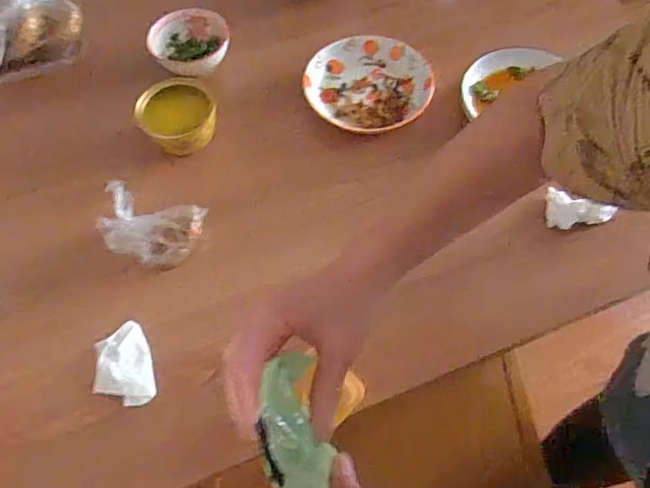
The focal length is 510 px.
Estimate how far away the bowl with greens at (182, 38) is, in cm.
76.4
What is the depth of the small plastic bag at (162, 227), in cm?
63.3
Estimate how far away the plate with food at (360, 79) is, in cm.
73.5
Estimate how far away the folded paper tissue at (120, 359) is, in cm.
54.5
